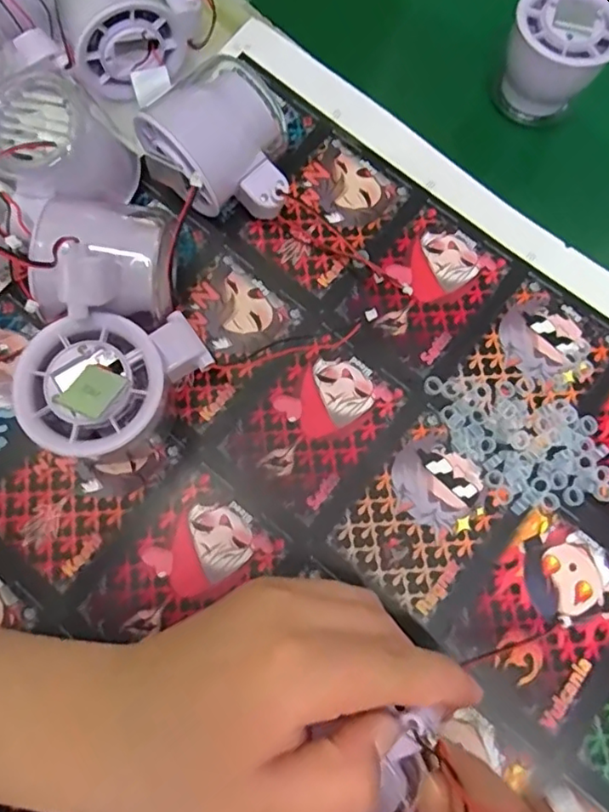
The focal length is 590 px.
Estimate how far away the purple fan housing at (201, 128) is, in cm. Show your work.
Edges: (211, 59), (210, 217)
True size ≈ 8.1 cm
Size in pixels = √((211 − 210)² + (217 − 59)²) = 158 px
Depth = focal length × true size ÷ size in pixels = 590 × 8.1 ÷ 158 = 30.2 cm
